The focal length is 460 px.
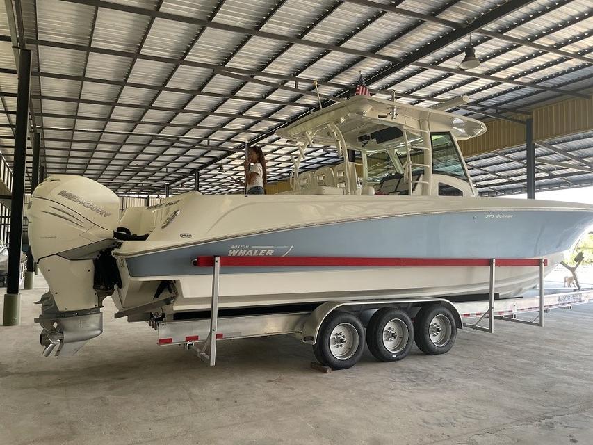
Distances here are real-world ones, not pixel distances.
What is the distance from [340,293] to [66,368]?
2.82 m

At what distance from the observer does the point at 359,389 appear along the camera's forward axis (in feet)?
13.1

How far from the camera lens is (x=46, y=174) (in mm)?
21641

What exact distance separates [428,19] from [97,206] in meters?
6.02

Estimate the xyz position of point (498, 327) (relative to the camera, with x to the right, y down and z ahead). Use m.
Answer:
(3.01, 1.57, 6.90)

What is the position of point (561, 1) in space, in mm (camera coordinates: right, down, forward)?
(4095, -3412, 7172)

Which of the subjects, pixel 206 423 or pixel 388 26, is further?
pixel 388 26

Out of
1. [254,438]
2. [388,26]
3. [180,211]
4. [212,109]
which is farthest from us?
[212,109]

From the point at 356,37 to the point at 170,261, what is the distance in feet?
20.5

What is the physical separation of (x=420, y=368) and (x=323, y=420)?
5.75 feet

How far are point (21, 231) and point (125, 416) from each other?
16.4 feet

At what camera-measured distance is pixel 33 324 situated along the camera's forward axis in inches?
280

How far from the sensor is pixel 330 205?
429 centimetres

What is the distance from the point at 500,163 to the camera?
16.1m

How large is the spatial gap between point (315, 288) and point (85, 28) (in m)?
6.64

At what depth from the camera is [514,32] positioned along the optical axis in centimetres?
805

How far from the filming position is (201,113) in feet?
41.7

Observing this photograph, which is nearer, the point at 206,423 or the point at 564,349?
the point at 206,423

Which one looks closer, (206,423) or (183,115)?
(206,423)

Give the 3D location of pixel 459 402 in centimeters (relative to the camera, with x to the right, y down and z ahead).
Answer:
(129, 142, 367)

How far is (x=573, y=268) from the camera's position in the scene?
7793 millimetres

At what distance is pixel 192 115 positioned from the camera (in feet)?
42.8

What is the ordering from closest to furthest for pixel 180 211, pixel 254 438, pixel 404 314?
pixel 254 438 → pixel 180 211 → pixel 404 314
